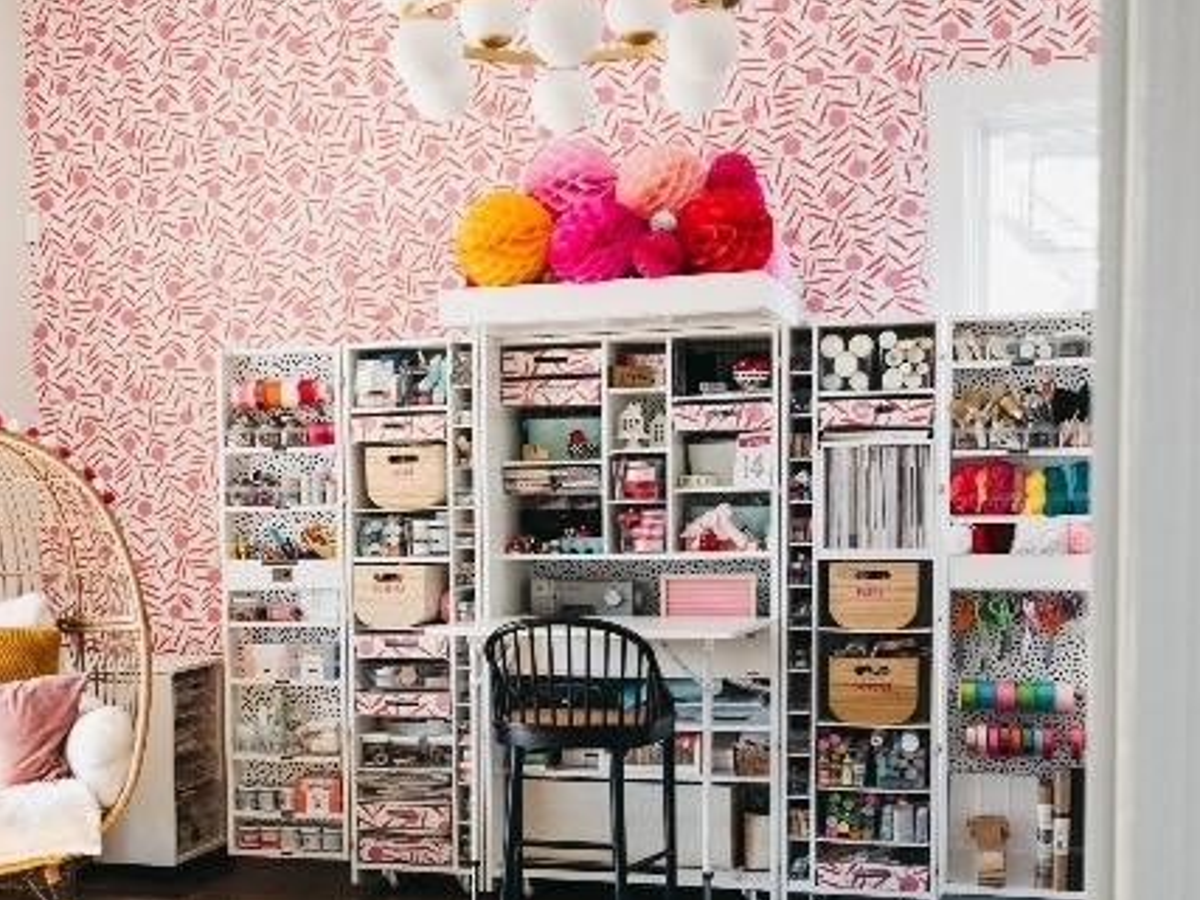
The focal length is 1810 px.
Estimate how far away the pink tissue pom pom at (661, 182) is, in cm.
522.3
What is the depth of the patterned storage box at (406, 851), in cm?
567.6
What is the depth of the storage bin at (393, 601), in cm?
561.7
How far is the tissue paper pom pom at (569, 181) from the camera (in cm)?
532.8
